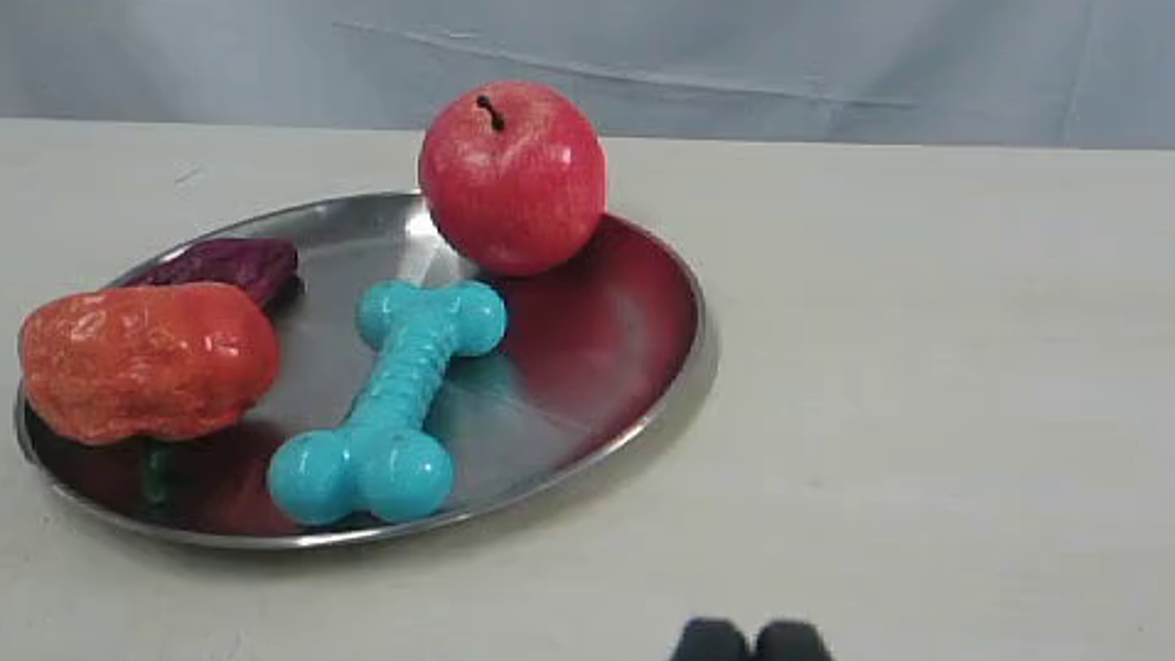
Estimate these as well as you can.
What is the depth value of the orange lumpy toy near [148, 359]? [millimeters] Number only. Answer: 408
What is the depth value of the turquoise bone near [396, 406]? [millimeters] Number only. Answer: 434
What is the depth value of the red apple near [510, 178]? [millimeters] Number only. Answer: 513
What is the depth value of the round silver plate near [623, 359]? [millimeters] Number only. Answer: 495
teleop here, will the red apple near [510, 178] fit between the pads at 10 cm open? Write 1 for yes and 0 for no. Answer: 1
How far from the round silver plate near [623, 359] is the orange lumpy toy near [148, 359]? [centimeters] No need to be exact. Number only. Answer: 17
